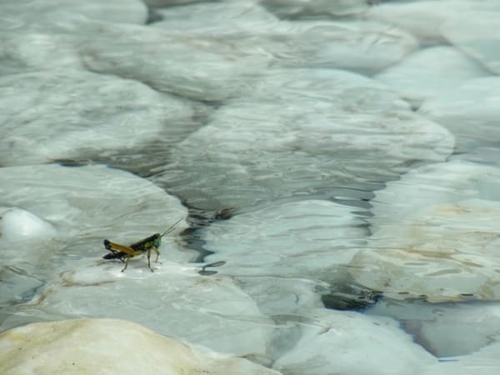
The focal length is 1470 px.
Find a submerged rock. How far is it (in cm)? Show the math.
Location: (302, 142)
Opposite edges: (159, 169), (442, 127)
Apparent size = sqrt((442 - 159)**2 + (169 - 127)**2) = 286 px
Physical size ~ 12.2 cm
Distance = focal length * physical size / apparent size = 1470 * 12.2 / 286 = 62.7 cm
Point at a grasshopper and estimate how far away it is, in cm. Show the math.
Location: (137, 247)
Opposite edges: (103, 257), (183, 217)
Apparent size = sqrt((183 - 103)**2 + (257 - 217)**2) = 89 px
Physical size ~ 3.1 cm
Distance = focal length * physical size / apparent size = 1470 * 3.1 / 89 = 51.2 cm
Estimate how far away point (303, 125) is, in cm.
64.8
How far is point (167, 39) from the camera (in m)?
0.781
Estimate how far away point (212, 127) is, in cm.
65.0
